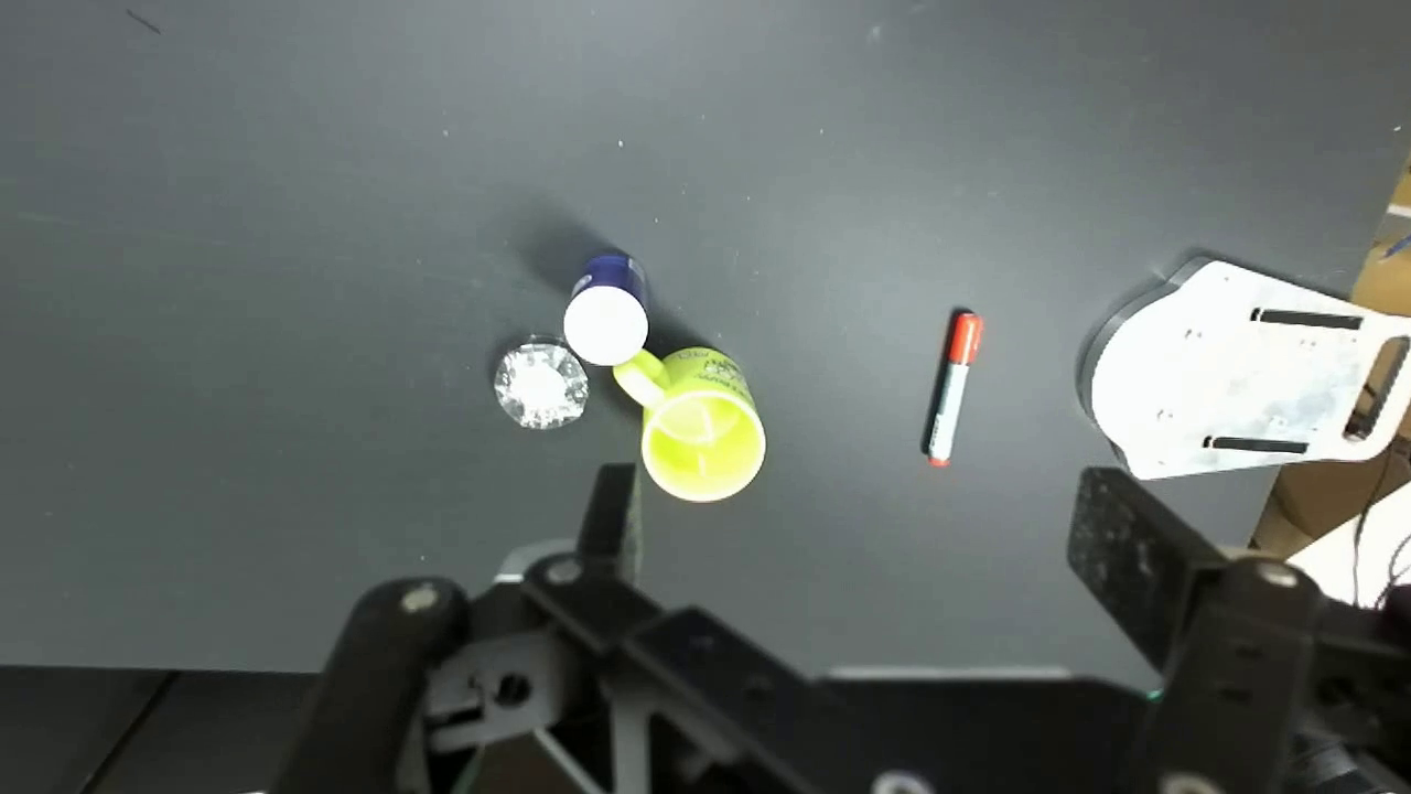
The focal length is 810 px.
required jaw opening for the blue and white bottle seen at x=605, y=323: 2.0 inches
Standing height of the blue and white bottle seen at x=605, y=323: 4.2 inches
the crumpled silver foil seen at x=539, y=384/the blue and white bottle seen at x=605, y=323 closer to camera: The blue and white bottle
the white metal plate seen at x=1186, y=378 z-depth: 26.2 inches
